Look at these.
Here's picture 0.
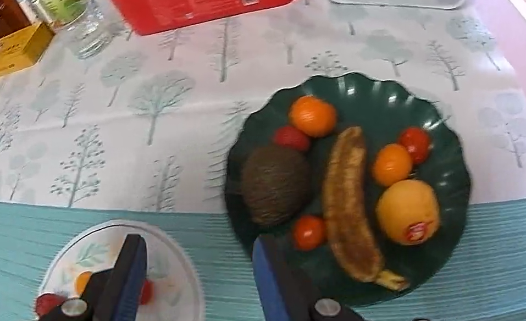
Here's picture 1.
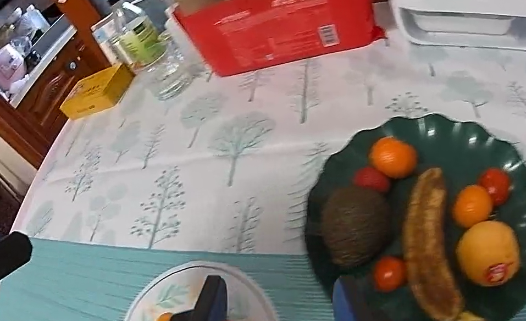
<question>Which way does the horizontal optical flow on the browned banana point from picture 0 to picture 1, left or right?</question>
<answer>right</answer>
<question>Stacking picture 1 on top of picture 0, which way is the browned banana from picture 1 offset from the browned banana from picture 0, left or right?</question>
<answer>right</answer>
